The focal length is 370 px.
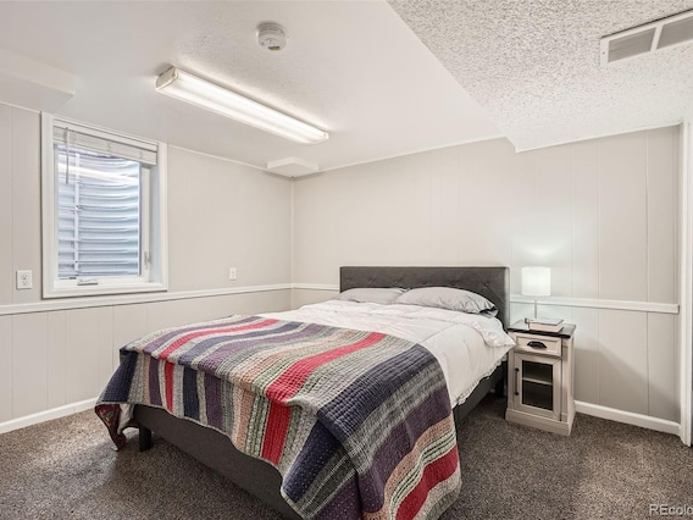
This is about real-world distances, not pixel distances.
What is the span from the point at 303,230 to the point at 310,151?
118 cm

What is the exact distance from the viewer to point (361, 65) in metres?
2.02

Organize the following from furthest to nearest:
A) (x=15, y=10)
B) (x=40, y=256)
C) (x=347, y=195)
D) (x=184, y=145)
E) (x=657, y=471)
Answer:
(x=347, y=195), (x=184, y=145), (x=40, y=256), (x=657, y=471), (x=15, y=10)

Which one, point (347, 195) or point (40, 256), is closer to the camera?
point (40, 256)

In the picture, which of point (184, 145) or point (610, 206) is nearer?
point (610, 206)

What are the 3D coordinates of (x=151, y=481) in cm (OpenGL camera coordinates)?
(-103, -117, -191)

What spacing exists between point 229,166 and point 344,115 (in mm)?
1702

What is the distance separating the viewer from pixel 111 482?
1.90 metres

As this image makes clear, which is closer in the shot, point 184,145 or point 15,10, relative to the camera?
point 15,10

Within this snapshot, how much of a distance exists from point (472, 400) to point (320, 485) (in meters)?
1.51

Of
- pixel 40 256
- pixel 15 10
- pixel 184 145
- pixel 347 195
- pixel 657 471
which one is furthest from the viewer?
pixel 347 195

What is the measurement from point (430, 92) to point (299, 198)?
252 cm

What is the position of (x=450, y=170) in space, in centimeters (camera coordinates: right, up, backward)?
(98, 84, -347)

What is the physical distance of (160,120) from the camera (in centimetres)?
279

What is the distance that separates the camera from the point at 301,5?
1547 millimetres

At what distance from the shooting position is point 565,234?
115 inches

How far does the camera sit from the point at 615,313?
9.03ft

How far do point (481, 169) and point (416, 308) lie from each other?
140cm

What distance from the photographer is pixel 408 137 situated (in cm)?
325

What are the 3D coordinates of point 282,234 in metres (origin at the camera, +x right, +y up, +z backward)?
(-0.80, 0.31, -4.53)

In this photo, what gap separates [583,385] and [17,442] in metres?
3.98

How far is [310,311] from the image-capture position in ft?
10.0

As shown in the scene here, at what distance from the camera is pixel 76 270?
2.90 m
